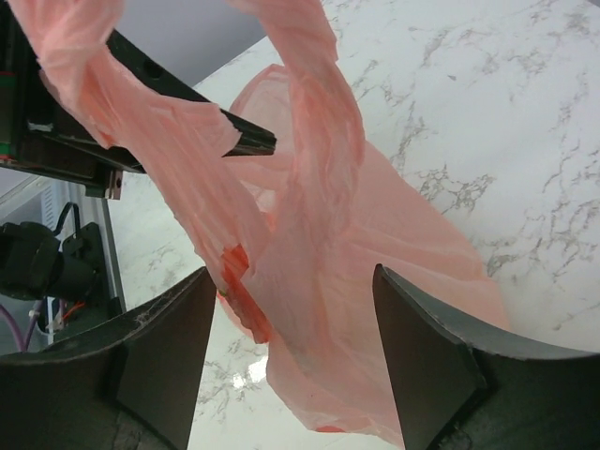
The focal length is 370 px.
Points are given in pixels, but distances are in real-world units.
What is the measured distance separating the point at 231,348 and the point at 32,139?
345 mm

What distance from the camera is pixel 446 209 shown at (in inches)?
15.62

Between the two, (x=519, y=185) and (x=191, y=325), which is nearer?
(x=191, y=325)

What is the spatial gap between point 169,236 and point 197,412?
23.9 cm

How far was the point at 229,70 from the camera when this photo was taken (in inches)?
24.60

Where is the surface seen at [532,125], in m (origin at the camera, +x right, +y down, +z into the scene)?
(0.256, -0.110, 0.398)

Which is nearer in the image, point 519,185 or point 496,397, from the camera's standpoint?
point 496,397

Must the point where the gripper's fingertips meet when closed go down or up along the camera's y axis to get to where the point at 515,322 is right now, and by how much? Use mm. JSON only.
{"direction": "down", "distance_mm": 67}

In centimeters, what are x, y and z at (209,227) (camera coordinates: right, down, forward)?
(-3.5, 0.1, 14.3)

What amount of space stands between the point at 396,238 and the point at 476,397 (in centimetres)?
29.7

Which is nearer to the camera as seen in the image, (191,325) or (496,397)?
(496,397)

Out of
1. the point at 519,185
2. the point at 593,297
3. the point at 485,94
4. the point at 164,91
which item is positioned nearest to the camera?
the point at 164,91

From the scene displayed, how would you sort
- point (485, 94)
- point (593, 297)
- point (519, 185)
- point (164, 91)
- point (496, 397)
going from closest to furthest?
1. point (496, 397)
2. point (164, 91)
3. point (593, 297)
4. point (519, 185)
5. point (485, 94)

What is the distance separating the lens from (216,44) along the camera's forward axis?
66.4 cm

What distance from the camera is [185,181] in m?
0.139

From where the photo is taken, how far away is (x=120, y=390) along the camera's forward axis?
71 millimetres

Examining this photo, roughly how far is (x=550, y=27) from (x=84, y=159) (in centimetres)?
52.5

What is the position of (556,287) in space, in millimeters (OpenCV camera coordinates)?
(236, 56, 332)

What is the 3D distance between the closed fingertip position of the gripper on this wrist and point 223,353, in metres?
0.318

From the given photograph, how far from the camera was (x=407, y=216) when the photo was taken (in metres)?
0.380

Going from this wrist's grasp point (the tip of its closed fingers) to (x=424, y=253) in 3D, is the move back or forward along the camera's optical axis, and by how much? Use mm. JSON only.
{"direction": "forward", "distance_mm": 199}

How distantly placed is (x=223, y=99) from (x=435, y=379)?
0.590 m

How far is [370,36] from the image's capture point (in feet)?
1.757

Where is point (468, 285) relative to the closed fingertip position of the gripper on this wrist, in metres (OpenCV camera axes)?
(0.160, 0.035, 0.191)

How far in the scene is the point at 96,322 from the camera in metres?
0.501

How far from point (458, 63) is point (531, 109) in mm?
111

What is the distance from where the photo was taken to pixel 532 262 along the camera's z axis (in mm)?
347
